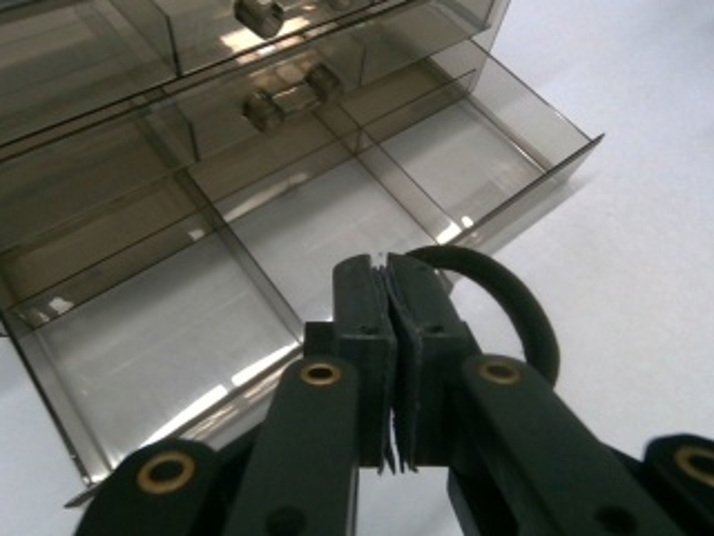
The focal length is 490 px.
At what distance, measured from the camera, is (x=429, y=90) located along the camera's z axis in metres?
0.23

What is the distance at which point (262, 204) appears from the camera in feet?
0.66

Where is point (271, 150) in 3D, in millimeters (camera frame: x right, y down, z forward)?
(-36, -49, 200)

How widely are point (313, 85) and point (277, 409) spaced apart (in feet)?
0.42

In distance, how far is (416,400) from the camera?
7.8 centimetres

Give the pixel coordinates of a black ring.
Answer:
(503, 302)

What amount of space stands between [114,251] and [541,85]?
230 mm

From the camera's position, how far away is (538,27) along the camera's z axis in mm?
295

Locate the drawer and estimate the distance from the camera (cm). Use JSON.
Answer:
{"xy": [224, 278], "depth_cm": 18.2}

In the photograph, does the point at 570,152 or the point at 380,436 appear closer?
the point at 380,436

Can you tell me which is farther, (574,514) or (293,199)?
(293,199)

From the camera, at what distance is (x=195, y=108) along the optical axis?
0.14 meters

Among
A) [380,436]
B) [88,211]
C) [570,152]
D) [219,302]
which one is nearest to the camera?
[380,436]

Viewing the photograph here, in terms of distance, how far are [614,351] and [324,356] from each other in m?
0.16

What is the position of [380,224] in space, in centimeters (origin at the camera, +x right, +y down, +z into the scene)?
(0.9, -1.8, 20.5)

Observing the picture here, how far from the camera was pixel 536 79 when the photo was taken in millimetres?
269

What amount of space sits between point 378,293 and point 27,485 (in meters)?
0.13

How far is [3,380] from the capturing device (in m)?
0.15

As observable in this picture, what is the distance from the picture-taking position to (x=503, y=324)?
19.0cm
